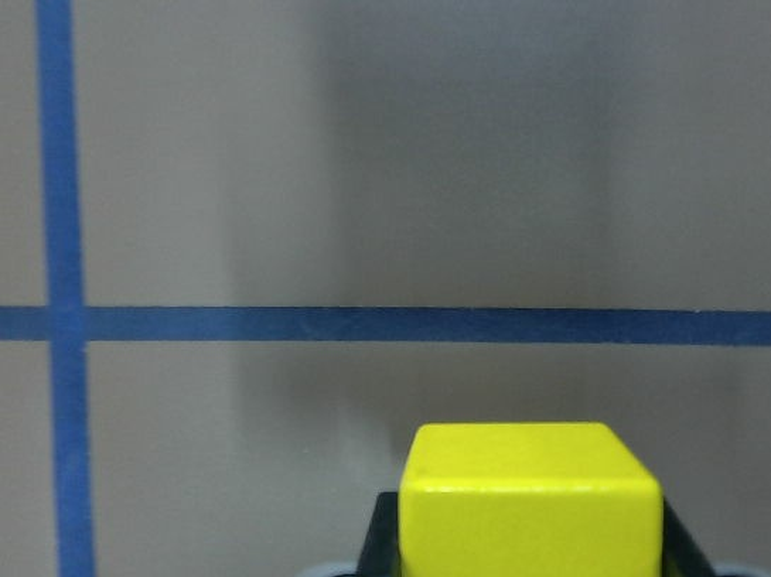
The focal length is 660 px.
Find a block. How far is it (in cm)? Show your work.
Pixel: (532, 521)
Endpoints: (399, 539), (661, 539)
Span in pixels = 661 − 399 = 262 px
Physical span ≈ 5.2 cm
Distance from the camera = focal length × physical span ÷ span in pixels = 660 × 5.2 ÷ 262 = 13.1 cm
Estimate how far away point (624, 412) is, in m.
0.210
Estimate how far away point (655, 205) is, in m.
0.208
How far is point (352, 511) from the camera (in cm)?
21.3
